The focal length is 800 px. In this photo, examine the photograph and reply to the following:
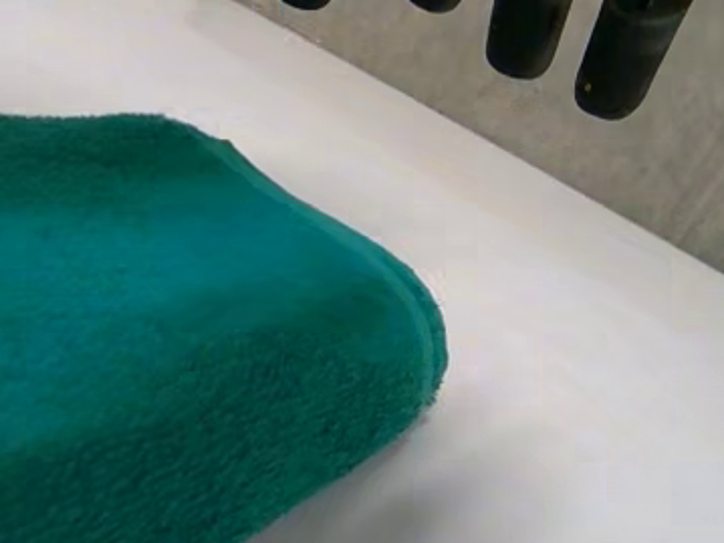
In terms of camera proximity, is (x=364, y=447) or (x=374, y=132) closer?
(x=364, y=447)

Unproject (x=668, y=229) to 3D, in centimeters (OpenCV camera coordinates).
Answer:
(23.4, -3.2, 63.9)

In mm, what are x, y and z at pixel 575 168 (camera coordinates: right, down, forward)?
(173, -84, 675)

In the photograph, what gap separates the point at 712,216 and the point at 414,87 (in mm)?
282

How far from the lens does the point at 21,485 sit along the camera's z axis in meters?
0.17

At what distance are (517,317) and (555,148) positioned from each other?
0.33 meters

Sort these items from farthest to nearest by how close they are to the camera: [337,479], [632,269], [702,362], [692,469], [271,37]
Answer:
[271,37] → [632,269] → [702,362] → [692,469] → [337,479]

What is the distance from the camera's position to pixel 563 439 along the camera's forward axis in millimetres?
313

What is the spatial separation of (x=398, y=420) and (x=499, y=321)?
0.14 m

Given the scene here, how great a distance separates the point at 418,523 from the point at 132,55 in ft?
1.36

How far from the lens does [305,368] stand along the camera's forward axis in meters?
0.24

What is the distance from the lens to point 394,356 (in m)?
0.26

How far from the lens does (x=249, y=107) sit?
20.78 inches

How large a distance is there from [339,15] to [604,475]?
1.973ft

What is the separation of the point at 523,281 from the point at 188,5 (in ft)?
1.62

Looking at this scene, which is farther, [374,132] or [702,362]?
[374,132]

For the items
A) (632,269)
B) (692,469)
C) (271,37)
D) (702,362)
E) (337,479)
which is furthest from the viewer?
(271,37)

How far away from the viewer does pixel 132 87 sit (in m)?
0.48

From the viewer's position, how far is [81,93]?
0.44 metres

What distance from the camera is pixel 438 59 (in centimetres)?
73.6

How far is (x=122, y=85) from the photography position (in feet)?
1.56

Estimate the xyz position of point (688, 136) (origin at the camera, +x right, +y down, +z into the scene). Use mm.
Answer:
(241, -100, 622)

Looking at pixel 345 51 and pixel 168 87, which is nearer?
pixel 168 87
